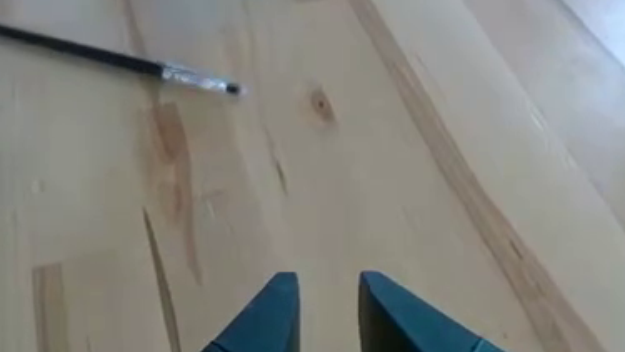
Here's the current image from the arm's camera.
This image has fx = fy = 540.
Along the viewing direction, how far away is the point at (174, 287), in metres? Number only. 0.190
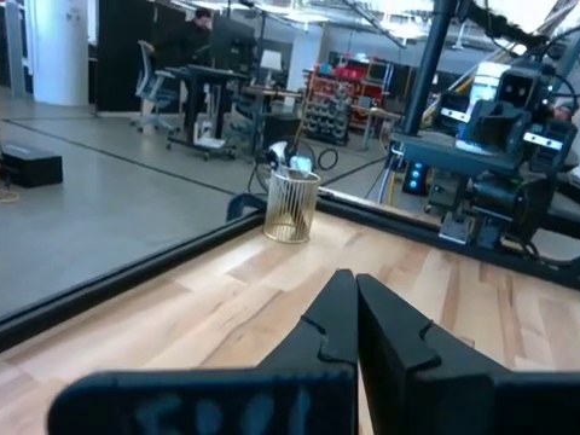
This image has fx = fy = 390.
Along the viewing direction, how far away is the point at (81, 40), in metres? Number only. 4.689
